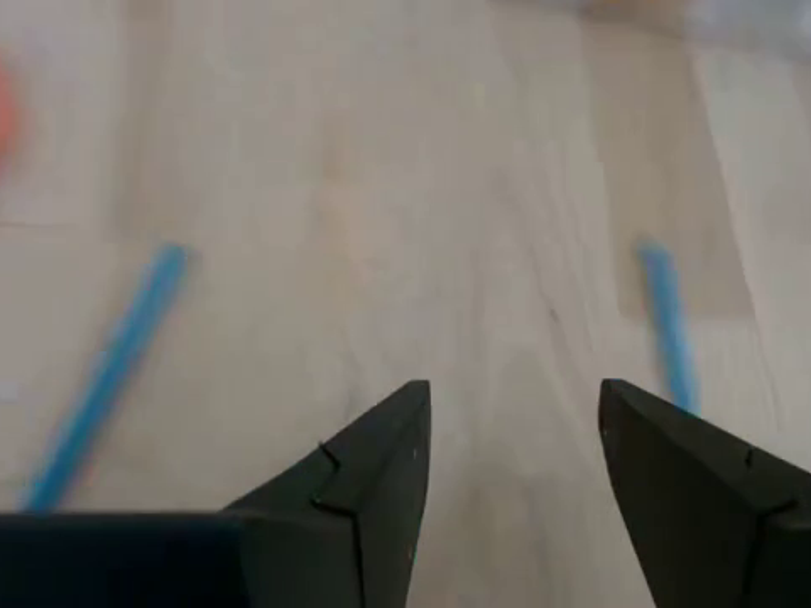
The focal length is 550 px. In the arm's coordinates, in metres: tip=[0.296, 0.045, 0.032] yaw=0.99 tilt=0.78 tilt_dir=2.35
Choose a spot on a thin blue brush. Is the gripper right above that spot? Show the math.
Thin blue brush: at (156, 294)
Spot straight below the gripper: (470, 432)
Offset right in the picture: about -0.082 m
Offset up in the picture: about 0.030 m
Picture right, in the arm's axes = (cos(yaw), sin(yaw)) = (cos(0.99), sin(0.99)) = (0.549, 0.836)
Picture up, in the arm's axes = (-sin(yaw), cos(yaw)) = (-0.836, 0.549)
Move = offset right * picture right + offset up * picture up = -0.082 * (0.549, 0.836) + 0.030 * (-0.836, 0.549) = (-0.070, -0.052) m
Target = tip + move = (0.296, 0.045) + (-0.070, -0.052) = (0.226, -0.007) m
Distance to move = sqrt((-0.070)^2 + (-0.052)^2) = 0.087 m
Lined up (within 0.02 m)? 0.087 >= 0.02, so no
